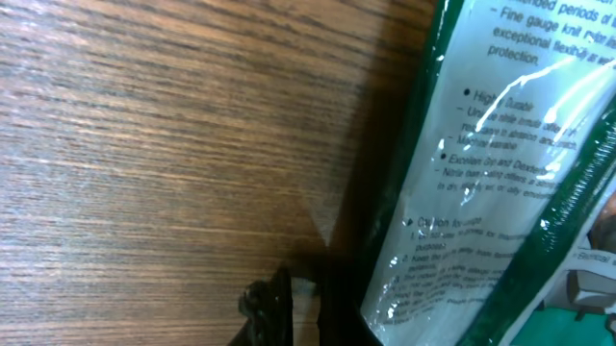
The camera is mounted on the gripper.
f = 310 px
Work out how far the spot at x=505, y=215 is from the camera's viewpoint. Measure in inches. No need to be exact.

About 3 in

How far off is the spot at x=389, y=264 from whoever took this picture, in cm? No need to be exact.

About 8 cm

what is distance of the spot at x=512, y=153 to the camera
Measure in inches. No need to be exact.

About 3 in

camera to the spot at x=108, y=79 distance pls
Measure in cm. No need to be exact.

About 6 cm

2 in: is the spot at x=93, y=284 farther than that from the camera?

Yes

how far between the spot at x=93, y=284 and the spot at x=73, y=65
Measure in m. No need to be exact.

About 0.06 m

